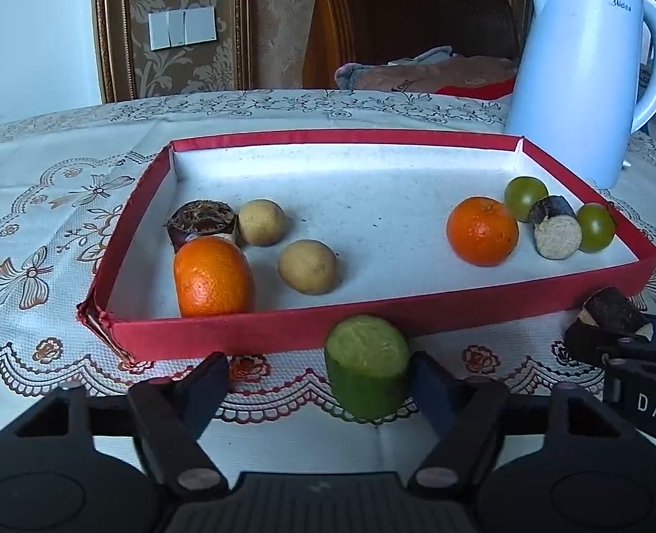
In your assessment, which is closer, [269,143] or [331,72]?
[269,143]

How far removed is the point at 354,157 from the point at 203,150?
123 mm

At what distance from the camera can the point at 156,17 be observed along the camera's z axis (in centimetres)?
73.1

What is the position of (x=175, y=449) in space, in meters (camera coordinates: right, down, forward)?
(-0.029, 0.035, 0.067)

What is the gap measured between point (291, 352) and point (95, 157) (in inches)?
13.01

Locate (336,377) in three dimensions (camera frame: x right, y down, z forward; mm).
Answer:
(3, 42, 148)

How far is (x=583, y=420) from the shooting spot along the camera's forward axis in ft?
0.253

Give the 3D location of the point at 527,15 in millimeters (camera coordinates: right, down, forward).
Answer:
(1510, -1874, 2348)

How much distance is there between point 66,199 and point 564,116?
0.477 meters

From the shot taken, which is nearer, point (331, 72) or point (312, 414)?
point (312, 414)

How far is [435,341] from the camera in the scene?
0.187 meters

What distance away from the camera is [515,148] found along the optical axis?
0.346 meters

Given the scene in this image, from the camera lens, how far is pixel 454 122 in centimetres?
47.9

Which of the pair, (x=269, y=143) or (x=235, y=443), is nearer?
(x=235, y=443)

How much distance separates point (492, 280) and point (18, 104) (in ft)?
3.127

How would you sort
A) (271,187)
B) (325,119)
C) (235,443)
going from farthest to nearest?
1. (325,119)
2. (271,187)
3. (235,443)

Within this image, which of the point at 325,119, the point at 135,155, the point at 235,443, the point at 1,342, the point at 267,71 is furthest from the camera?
the point at 267,71

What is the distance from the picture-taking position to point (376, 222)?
27.0cm

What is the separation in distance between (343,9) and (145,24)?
1.955 ft

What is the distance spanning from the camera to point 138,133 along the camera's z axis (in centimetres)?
41.7

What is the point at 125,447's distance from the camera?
0.131 meters

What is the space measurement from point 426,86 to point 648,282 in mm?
935

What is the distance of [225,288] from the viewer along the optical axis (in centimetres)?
16.1
